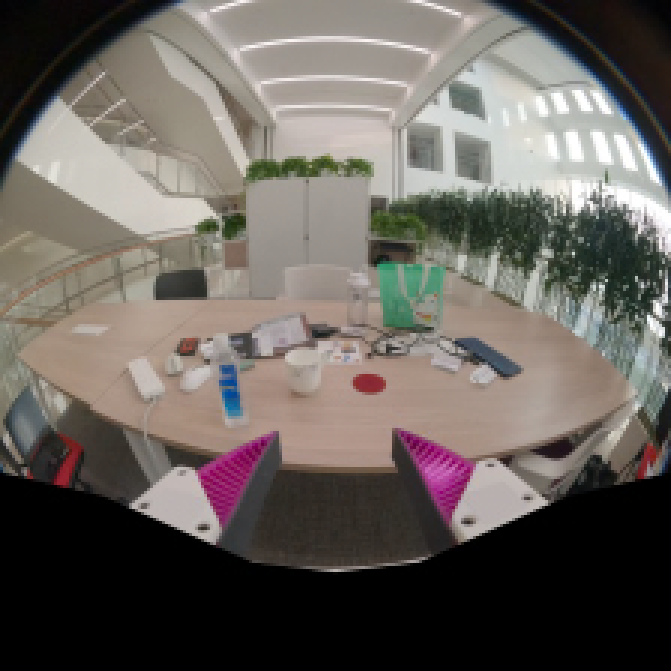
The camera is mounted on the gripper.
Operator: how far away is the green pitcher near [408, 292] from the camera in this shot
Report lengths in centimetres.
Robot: 99.0
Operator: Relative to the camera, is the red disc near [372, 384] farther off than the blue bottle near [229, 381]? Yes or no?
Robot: Yes.
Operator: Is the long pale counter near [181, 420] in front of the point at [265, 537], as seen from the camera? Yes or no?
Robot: Yes.
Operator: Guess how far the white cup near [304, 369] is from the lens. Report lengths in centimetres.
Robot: 60.1
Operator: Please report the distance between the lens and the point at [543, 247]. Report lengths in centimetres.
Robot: 209.0
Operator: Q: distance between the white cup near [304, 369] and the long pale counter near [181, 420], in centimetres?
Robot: 32.7
